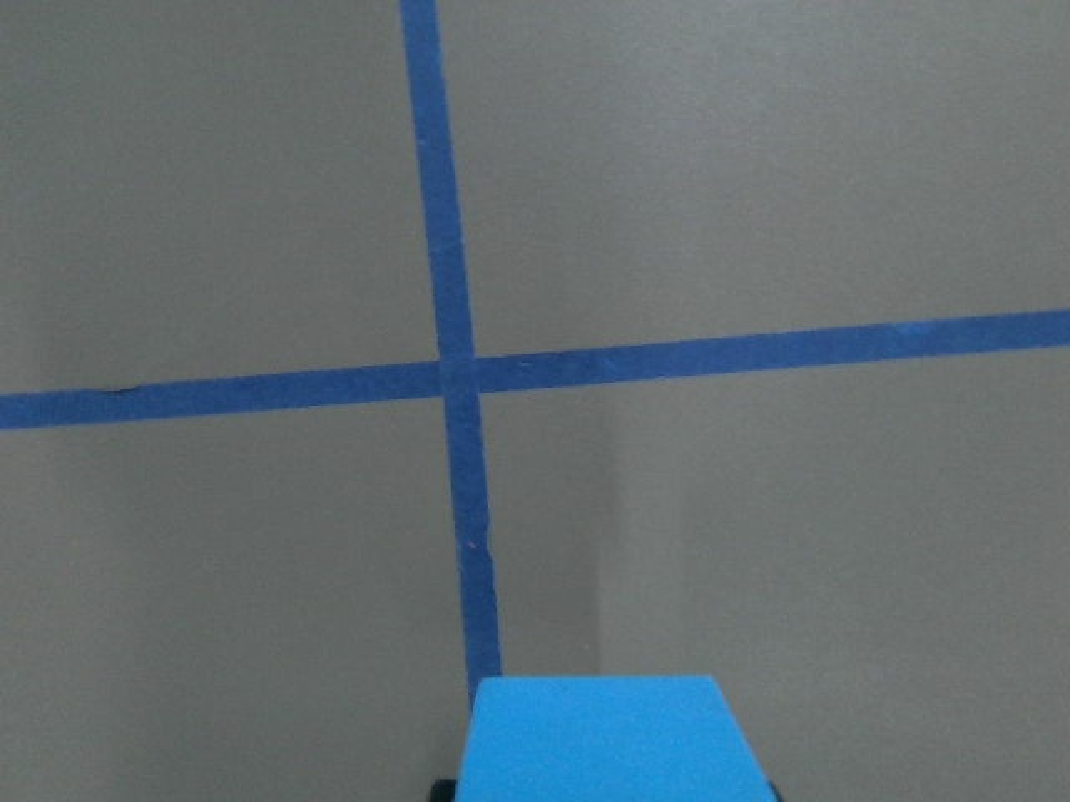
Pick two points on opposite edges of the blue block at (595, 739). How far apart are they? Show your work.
Physical size ≈ 4.8 cm
Opposite edges: (468, 739), (743, 739)
Apparent size = 743 - 468 = 275 px
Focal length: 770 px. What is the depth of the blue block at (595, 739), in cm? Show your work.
Distance = focal length × physical size / apparent size = 770 × 4.8 / 275 = 13.4 cm
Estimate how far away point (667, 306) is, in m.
0.215
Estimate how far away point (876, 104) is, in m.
0.212
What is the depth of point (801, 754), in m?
0.217
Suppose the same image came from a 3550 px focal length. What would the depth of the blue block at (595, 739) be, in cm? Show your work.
Distance = focal length × physical size / apparent size = 3550 × 4.8 / 275 = 62.0 cm
